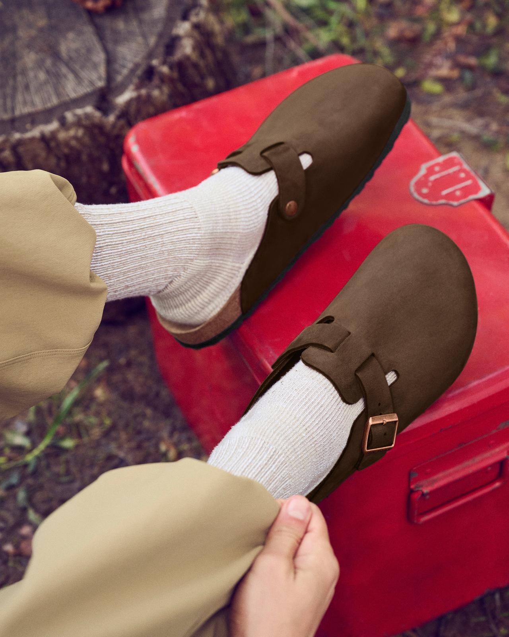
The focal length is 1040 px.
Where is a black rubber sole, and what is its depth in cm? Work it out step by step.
Position in the image: (315, 235)
Edges: (201, 348), (409, 99)
Span in pixels = √((409 - 201)² + (348 - 99)²) = 324 px
True span ≈ 26.6 cm
Depth = focal length × true span / span in pixels = 1040 × 26.6 / 324 = 85.4 cm
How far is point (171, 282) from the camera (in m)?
0.777
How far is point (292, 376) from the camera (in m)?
0.727
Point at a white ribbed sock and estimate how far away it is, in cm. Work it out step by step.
Position in the image: (184, 243)
Edges: (100, 277), (310, 162)
Span in pixels = √((310 - 100)² + (277 - 162)²) = 239 px
True span ≈ 17.9 cm
Depth = focal length × true span / span in pixels = 1040 × 17.9 / 239 = 77.9 cm
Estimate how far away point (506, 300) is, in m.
0.782
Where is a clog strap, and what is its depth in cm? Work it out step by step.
Position in the image: (337, 375)
Edges: (300, 333), (394, 441)
Span in pixels = √((394 - 300)² + (441 - 333)²) = 143 px
True span ≈ 9.9 cm
Depth = focal length × true span / span in pixels = 1040 × 9.9 / 143 = 72.0 cm
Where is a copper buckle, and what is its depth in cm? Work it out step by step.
Position in the image: (379, 422)
Edges: (363, 452), (392, 413)
Span in pixels = √((392 - 363)² + (452 - 413)²) = 49 px
True span ≈ 3.3 cm
Depth = focal length × true span / span in pixels = 1040 × 3.3 / 49 = 70.0 cm
